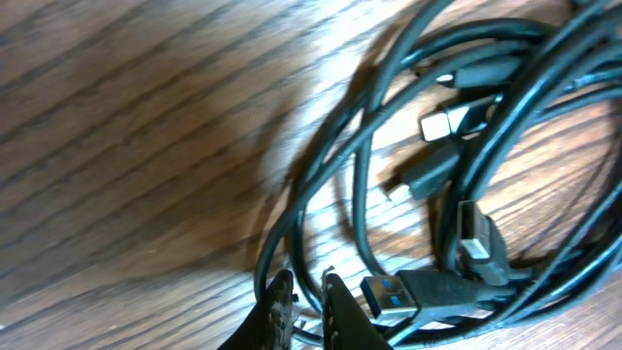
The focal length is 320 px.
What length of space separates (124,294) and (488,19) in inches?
5.12

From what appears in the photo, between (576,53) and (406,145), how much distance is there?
5.2 centimetres

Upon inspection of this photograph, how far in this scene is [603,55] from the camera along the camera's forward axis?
0.091 meters

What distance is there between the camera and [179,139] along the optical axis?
79mm

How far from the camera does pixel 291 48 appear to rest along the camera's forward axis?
0.078 metres

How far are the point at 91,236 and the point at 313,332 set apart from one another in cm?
7.8

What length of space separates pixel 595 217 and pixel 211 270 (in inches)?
6.03

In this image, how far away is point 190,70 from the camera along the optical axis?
2.92 inches

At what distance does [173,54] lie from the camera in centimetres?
7.2

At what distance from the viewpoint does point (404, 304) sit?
9.1 centimetres

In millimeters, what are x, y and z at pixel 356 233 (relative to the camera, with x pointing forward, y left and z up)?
(101, -14, -19)

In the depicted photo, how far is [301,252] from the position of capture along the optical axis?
98mm

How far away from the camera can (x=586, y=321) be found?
163mm

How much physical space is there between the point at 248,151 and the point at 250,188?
0.035 feet

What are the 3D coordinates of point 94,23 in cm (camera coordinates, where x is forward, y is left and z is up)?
(6.6, 4.6, 3.2)

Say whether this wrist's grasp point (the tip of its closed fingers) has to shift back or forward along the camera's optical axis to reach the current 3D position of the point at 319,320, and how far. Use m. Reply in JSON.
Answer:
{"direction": "forward", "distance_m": 0.017}

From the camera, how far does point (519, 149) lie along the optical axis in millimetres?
109

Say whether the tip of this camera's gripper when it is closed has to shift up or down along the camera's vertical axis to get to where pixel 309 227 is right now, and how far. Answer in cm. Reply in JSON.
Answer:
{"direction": "up", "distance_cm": 1.8}

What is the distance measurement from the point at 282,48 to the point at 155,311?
0.085 m

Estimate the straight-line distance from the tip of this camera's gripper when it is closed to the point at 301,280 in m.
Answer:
0.006

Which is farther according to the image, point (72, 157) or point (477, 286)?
point (477, 286)

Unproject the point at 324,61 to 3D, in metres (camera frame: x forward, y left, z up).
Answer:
(0.081, -0.003, 0.029)

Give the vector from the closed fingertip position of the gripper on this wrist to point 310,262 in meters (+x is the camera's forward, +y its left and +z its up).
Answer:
(0.008, 0.000, 0.006)

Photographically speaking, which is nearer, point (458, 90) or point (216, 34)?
point (216, 34)

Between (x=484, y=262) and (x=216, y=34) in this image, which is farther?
(x=484, y=262)
